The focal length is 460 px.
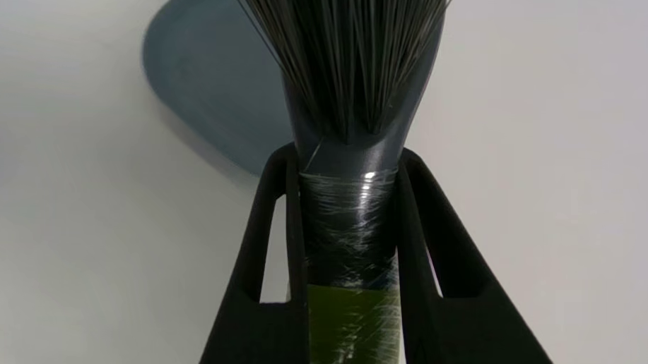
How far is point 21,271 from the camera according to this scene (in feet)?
0.747

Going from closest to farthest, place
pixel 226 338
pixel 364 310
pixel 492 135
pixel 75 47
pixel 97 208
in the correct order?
pixel 226 338 < pixel 364 310 < pixel 97 208 < pixel 75 47 < pixel 492 135

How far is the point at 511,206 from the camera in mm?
284

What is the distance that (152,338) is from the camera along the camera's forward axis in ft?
0.754

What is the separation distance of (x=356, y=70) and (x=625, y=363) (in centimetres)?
28.1

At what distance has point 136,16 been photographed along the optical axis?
274 mm

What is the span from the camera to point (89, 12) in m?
0.270

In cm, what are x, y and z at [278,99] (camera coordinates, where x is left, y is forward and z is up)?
(2.8, 27.0, 4.9)

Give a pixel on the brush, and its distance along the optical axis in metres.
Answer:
[353, 235], 0.107 metres

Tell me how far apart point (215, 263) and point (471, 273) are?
0.600 feet

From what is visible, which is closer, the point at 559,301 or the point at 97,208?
the point at 97,208

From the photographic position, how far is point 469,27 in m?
0.313

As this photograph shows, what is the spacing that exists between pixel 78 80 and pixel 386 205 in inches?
8.94

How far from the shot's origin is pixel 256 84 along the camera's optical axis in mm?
270

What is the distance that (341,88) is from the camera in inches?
3.51

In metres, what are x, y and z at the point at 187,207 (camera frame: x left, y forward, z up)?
(0.076, 0.250, -0.014)

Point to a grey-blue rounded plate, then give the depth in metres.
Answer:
(201, 80), 0.264 metres

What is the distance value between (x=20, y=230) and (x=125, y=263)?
57 mm

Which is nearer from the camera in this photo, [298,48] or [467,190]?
[298,48]
